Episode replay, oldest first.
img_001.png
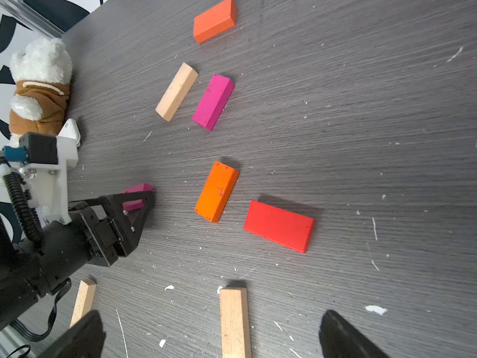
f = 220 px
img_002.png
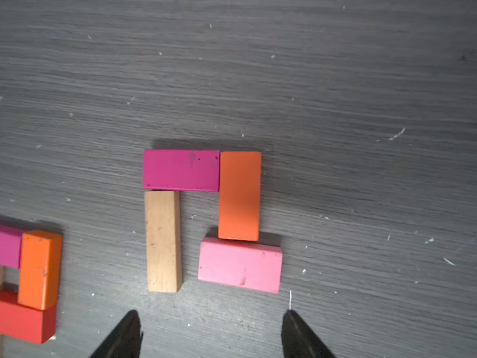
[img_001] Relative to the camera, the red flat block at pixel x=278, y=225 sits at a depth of 207 millimeters.
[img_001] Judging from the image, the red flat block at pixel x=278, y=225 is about 62 millimeters long.
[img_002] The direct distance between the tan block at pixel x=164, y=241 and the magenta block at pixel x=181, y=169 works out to 54 millimeters.
